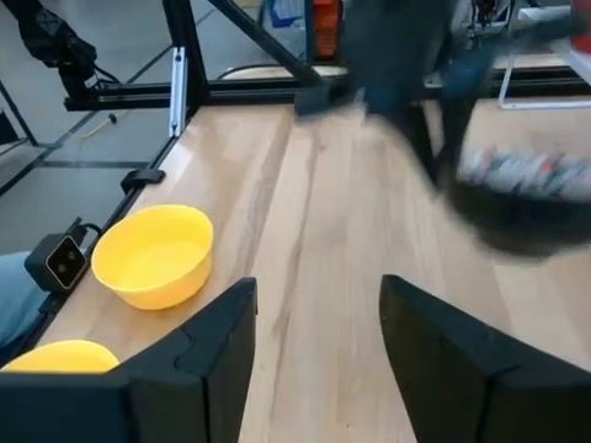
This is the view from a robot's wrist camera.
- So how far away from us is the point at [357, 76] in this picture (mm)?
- 223 mm.
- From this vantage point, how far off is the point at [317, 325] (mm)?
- 353 mm.
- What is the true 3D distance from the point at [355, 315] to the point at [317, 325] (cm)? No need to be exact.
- 4 cm.
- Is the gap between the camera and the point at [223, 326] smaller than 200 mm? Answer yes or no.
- Yes.
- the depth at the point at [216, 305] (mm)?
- 84 mm.
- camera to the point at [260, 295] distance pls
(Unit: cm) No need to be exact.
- 38 cm.
